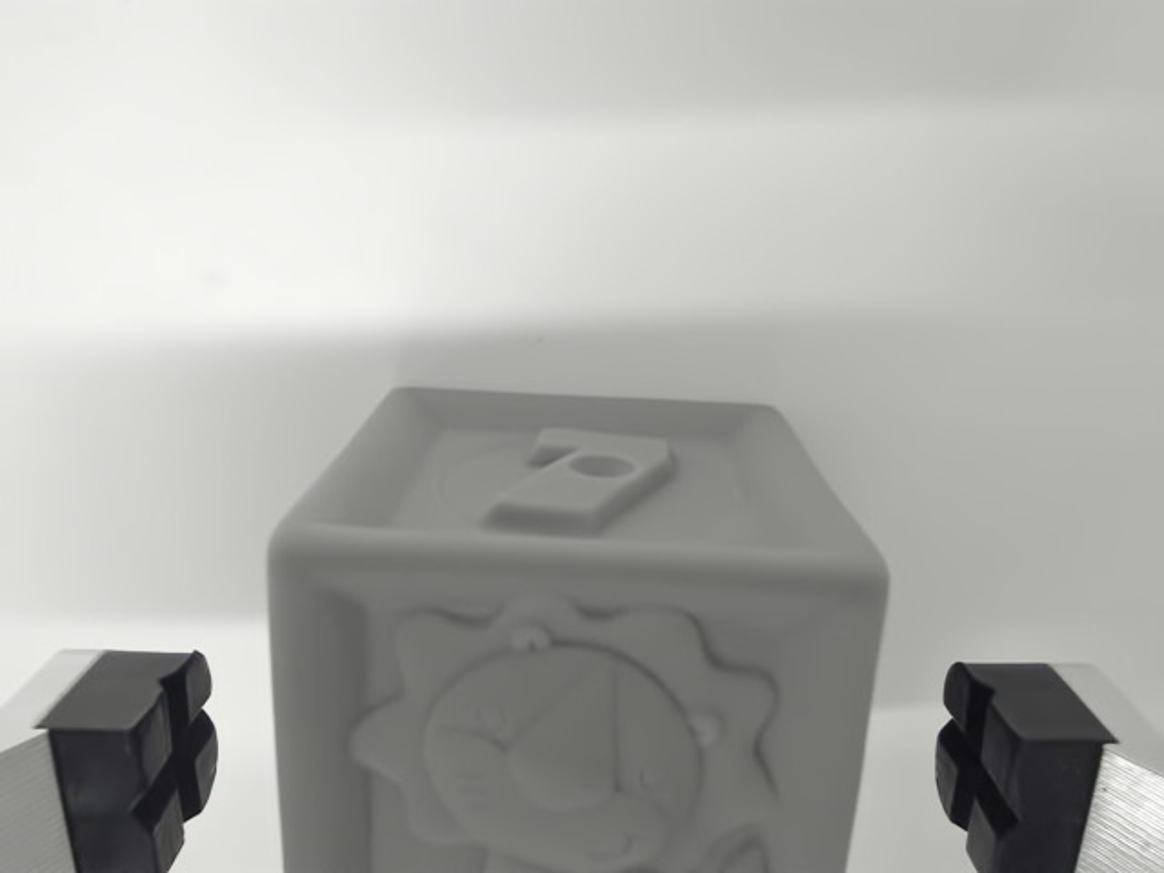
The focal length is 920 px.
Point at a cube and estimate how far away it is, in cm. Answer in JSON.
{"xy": [575, 626], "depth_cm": 8.4}
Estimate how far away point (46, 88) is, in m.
0.117
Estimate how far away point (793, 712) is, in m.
0.086
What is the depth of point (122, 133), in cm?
11.8
